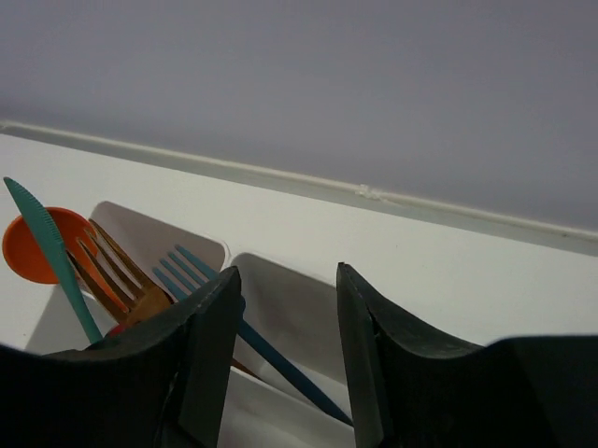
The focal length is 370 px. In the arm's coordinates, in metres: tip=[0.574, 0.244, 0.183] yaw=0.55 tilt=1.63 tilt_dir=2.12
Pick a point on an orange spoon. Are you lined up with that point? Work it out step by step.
Orange spoon: pixel (33, 247)
Spot straight below the gripper: (309, 395)
Error right in the picture: about -0.134 m
Error up in the picture: about 0.034 m
Picture right, in the arm's axes = (cos(yaw), sin(yaw)) = (cos(0.55), sin(0.55)) = (0.853, 0.523)
Picture up, in the arm's axes = (-sin(yaw), cos(yaw)) = (-0.523, 0.853)
Move = error right * picture right + error up * picture up = -0.134 * (0.853, 0.523) + 0.034 * (-0.523, 0.853) = (-0.132, -0.041) m
Target = tip + move = (0.574, 0.244) + (-0.132, -0.041) = (0.442, 0.203) m
Length of the move = sqrt((-0.132)^2 + (-0.041)^2) = 0.138 m
Lined up (within 0.02 m)? 0.138 >= 0.02, so no
